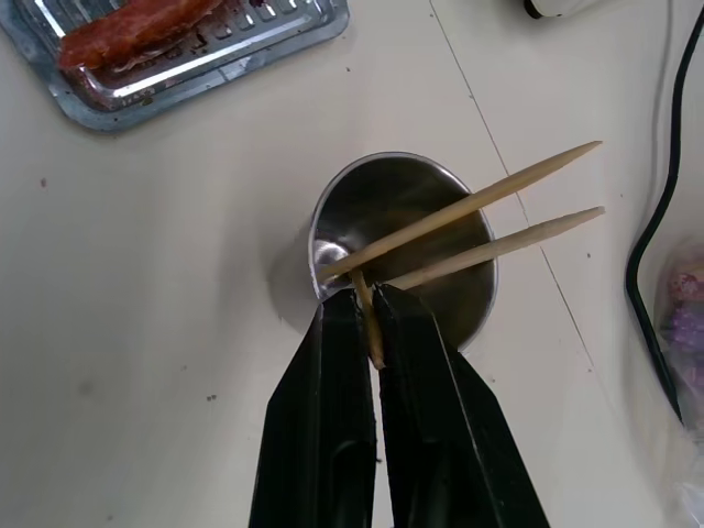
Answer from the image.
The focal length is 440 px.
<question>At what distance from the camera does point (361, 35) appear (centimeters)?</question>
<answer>25.2 centimeters</answer>
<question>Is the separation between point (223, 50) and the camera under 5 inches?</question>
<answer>no</answer>
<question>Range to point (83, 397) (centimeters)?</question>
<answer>17.2 centimeters</answer>
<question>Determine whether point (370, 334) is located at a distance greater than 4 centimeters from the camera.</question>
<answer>yes</answer>
